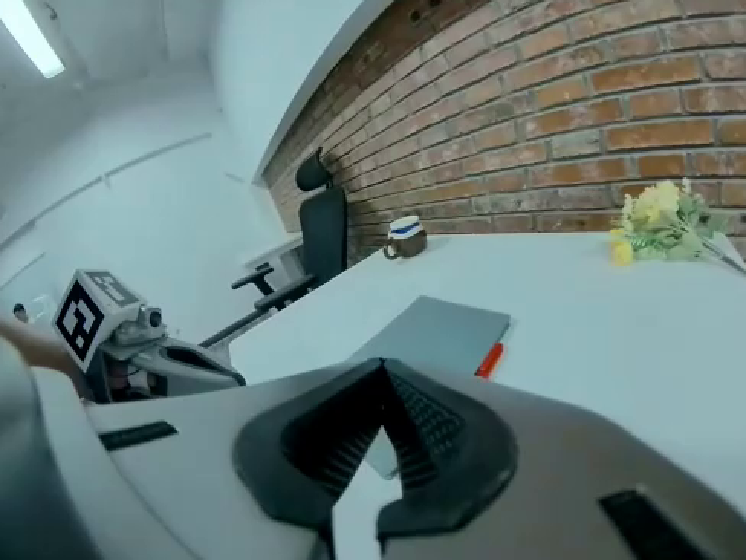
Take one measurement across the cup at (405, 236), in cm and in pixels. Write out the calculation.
Real size ≈ 9.4 cm
Opposite edges: (405, 218), (405, 256)
Size in the image = 256 - 218 = 38 px
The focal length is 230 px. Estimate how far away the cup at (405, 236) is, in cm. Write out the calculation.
Distance = focal length · real size / size in the image = 230 · 9.4 / 38 = 56.9 cm
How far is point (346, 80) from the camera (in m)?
0.803
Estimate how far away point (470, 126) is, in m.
0.558
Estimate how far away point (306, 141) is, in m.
1.258
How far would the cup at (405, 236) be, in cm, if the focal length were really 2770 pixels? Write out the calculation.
Distance = focal length · real size / size in the image = 2770 · 9.4 / 38 = 685.2 cm
